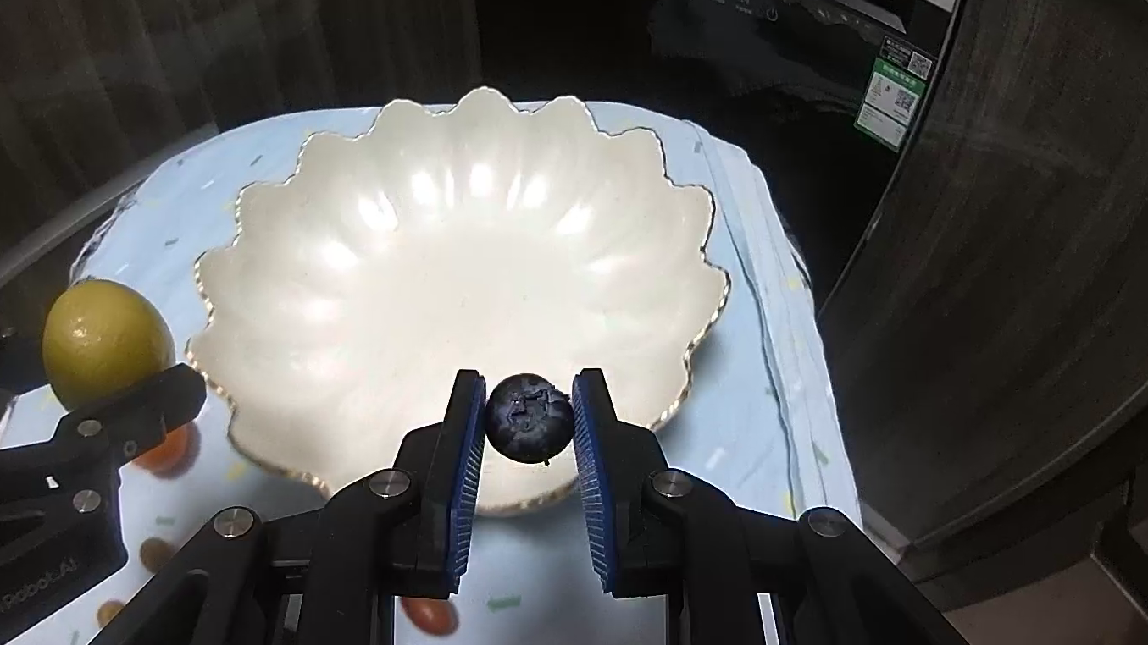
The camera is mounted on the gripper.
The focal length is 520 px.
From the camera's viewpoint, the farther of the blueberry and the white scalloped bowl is the white scalloped bowl.
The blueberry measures 2.0 centimeters across.
